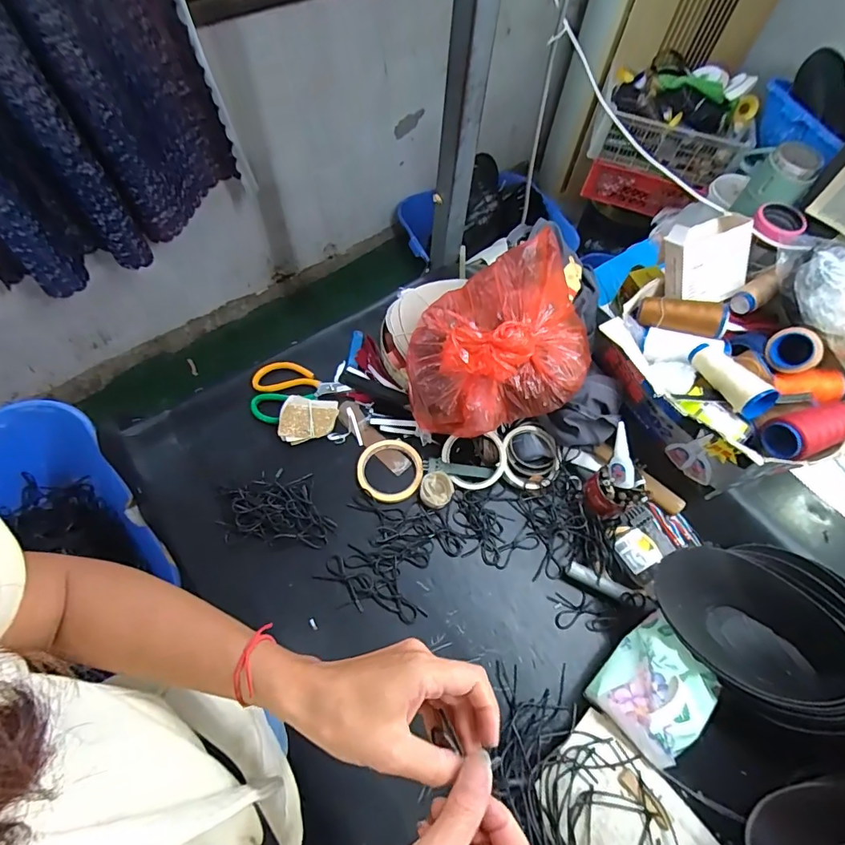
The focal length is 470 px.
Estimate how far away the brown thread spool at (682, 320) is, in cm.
62.2
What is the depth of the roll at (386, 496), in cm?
67.7
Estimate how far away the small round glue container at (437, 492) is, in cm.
66.1
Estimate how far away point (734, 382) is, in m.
0.54
